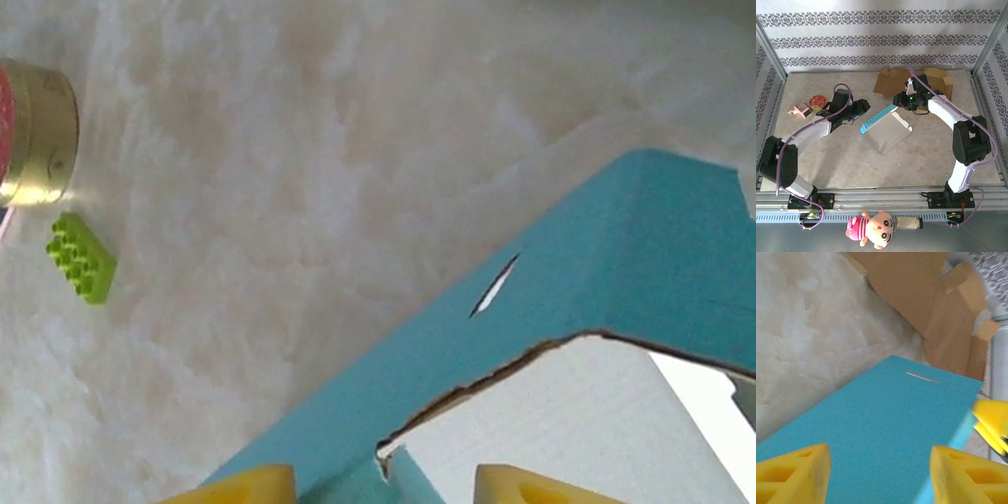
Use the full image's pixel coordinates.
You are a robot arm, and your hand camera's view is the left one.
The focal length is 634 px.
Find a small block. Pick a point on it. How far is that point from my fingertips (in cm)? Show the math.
Where the fingertips would meet: pixel (386, 495), depth: about 9.3 cm
Small block: pixel (81, 259), depth: about 38.6 cm
Forward = object depth - fingertip depth = 38.6 - 9.3 = 29.3 cm
Right of the fingertips: about -18.5 cm
Down from the fingertips: about -3.4 cm
Distance = sqrt(forward^2 + right^2 + down^2) = sqrt(29.3^2 + (-18.5)^2 + (-3.4)^2) = 34.8 cm
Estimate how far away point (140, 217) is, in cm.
36.5
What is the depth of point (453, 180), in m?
0.235
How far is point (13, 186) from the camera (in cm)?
40.1
